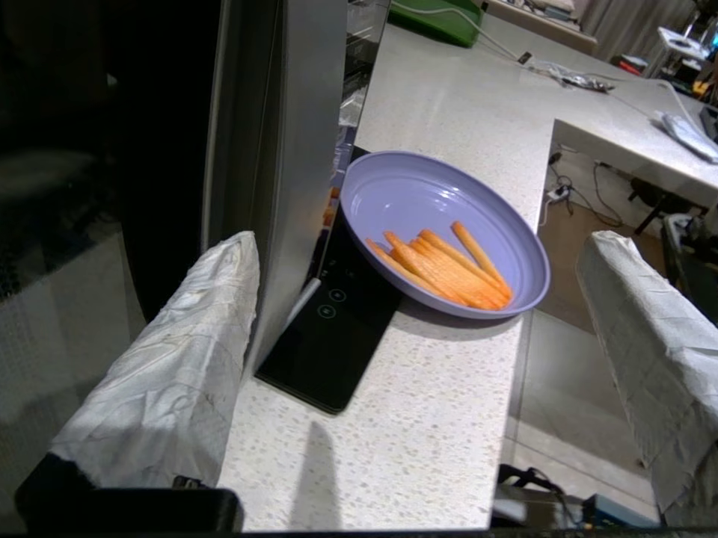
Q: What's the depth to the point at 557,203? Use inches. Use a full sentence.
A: Judging by eye, the point at 557,203 is 81.8 inches from the camera.
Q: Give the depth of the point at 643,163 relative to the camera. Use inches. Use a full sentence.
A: The point at 643,163 is at a depth of 30.2 inches.
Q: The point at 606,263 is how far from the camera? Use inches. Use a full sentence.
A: The image puts the point at 606,263 at a depth of 4.3 inches.
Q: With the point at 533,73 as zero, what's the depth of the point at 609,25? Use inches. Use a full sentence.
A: The distance from the camera to the point at 609,25 minus the distance to the point at 533,73 comes out to 80.1 inches.
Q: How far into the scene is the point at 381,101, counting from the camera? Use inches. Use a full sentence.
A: Along the camera's viewing axis, the point at 381,101 is 26.0 inches out.
